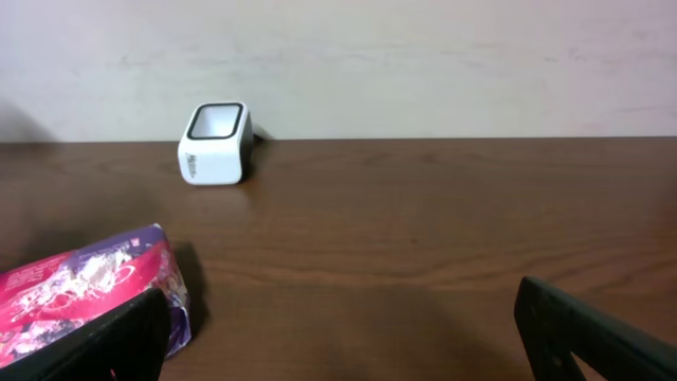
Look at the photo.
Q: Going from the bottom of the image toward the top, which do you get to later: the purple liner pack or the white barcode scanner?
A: the white barcode scanner
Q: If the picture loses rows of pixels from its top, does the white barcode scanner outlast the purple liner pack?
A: no
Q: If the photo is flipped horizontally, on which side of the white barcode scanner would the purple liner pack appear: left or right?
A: right
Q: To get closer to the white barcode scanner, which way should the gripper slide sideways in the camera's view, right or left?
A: left
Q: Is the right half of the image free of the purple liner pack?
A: yes
